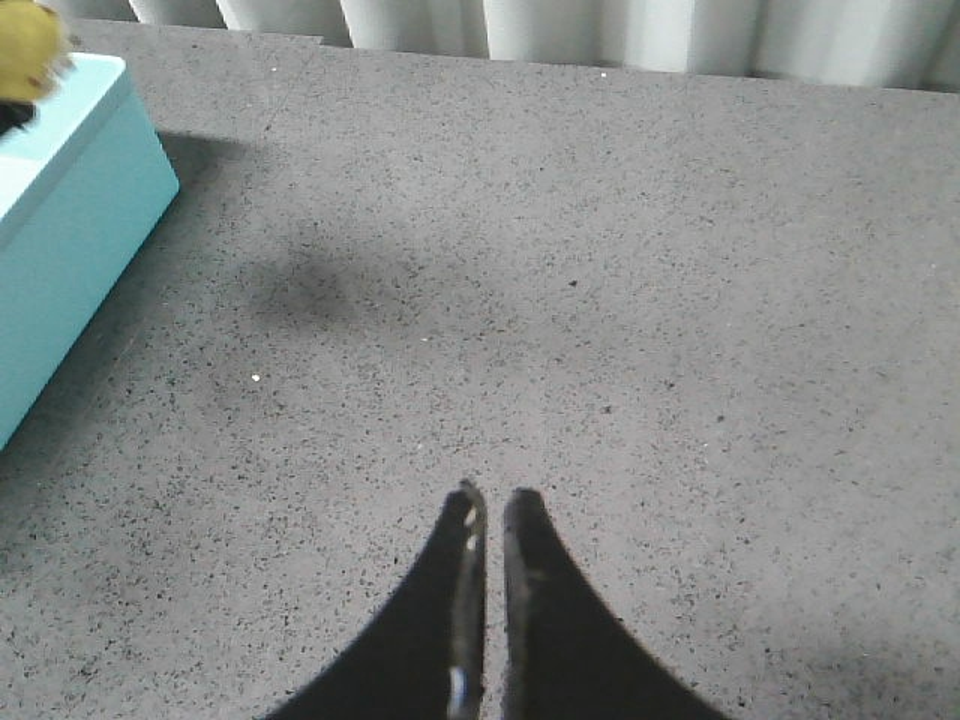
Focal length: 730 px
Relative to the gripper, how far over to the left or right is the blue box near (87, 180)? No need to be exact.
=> Left: 24 cm.
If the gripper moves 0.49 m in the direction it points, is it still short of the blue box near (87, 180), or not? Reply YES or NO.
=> NO.
